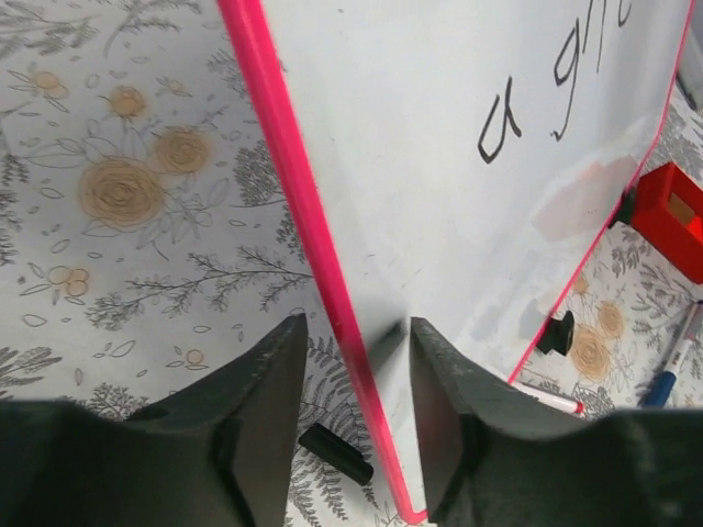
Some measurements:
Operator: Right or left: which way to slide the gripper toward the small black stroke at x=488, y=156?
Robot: I'd say right.
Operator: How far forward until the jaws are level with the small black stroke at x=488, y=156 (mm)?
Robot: 49mm along the approach axis.
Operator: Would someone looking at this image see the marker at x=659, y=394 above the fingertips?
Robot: No.
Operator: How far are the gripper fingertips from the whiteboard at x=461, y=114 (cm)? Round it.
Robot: It measures 7cm.
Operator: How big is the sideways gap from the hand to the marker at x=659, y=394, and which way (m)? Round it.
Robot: Probably 0.23m right.
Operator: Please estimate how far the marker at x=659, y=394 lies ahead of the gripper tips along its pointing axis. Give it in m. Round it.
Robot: Estimated 0.07m.
